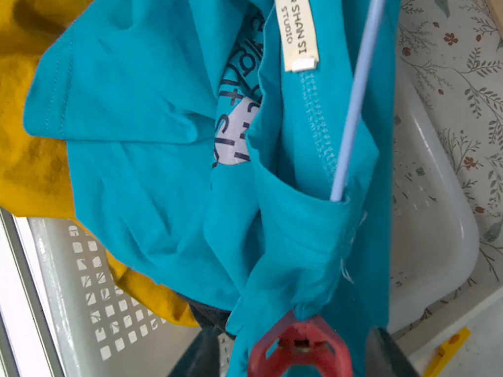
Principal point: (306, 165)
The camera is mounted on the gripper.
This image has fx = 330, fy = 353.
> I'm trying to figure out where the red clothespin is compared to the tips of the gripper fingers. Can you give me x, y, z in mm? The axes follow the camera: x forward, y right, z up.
[12, 0, -9]
